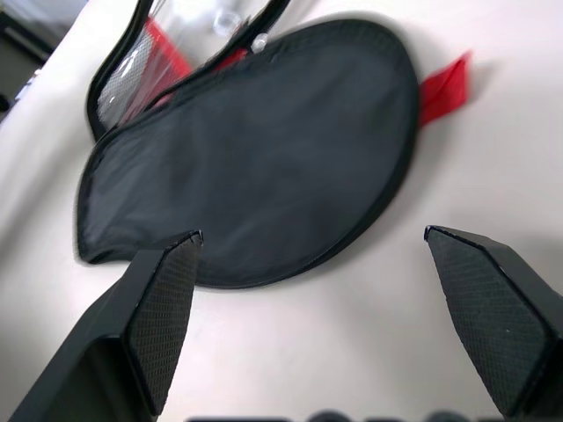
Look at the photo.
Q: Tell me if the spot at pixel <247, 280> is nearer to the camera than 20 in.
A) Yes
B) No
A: A)
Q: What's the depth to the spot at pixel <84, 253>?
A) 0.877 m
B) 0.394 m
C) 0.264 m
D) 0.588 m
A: C)
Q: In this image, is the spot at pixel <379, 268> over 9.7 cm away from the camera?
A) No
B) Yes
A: B)
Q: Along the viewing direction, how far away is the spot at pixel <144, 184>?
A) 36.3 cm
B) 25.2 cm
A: B)
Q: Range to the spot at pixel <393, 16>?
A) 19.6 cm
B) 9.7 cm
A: A)
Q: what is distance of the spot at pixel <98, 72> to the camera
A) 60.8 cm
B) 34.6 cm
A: B)
